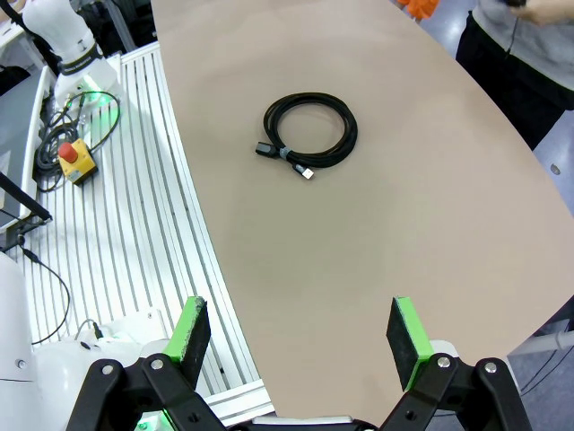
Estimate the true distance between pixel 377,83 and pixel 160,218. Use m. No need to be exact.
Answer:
0.50 meters.
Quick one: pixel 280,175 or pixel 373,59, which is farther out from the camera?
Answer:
Pixel 373,59.
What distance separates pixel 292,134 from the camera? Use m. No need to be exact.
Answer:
0.51 meters.
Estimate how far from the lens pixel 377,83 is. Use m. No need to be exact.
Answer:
0.55 meters.
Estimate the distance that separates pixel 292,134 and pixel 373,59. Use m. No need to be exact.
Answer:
0.26 meters.
